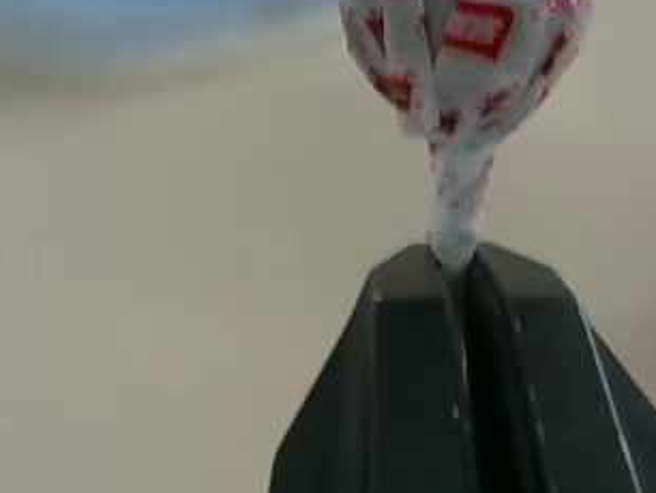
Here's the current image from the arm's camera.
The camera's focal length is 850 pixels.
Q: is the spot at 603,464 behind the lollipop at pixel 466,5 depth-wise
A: No.
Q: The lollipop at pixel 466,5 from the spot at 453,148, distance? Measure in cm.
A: 1.5 cm.
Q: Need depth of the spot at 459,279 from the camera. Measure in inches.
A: 3.5 in.
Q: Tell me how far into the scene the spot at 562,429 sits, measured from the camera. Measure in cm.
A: 6.3 cm.
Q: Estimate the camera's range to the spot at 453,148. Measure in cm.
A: 8.8 cm.
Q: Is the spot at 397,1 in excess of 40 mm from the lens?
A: Yes.
